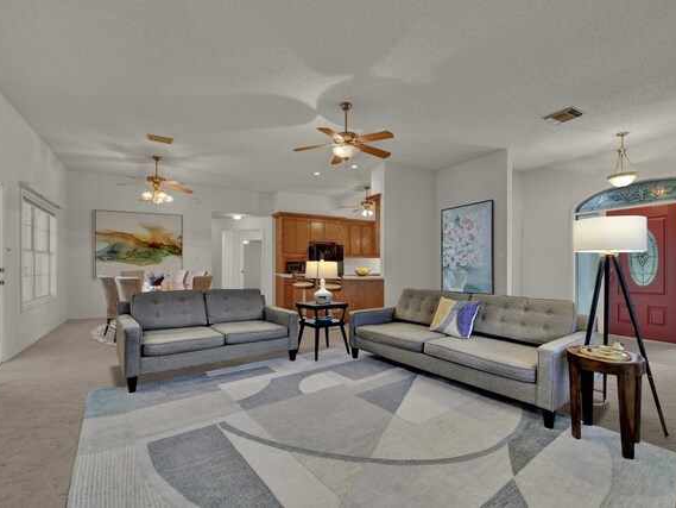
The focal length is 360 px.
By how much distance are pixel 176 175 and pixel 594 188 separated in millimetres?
7527

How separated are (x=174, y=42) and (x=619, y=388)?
3.94 metres

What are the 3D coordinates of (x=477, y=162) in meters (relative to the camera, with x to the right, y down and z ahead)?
(2.33, -1.53, 5.92)

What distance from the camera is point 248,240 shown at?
10.2 m

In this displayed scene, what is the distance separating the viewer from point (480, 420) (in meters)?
2.51

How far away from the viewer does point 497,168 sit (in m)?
5.54

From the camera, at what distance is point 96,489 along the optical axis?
1.79m

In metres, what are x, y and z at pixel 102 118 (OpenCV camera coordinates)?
(-2.85, -1.64, 4.38)

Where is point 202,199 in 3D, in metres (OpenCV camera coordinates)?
(-3.04, -1.23, 8.07)

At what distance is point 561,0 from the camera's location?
2.35 m

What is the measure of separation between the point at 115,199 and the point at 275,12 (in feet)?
20.5

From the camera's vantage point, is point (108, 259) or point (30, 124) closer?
point (30, 124)

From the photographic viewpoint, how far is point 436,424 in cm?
245

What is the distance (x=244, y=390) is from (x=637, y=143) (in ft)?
20.1

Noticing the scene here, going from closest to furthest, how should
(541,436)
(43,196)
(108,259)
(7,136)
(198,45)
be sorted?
(541,436)
(198,45)
(7,136)
(43,196)
(108,259)

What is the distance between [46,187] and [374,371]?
5669 millimetres

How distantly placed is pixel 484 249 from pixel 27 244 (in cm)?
670

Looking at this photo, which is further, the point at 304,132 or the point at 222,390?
the point at 304,132

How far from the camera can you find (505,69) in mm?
3192

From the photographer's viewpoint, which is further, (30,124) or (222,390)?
(30,124)

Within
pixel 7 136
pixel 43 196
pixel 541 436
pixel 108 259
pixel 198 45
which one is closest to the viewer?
pixel 541 436

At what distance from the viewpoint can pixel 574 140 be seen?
497 centimetres

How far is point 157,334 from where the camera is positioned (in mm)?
3466
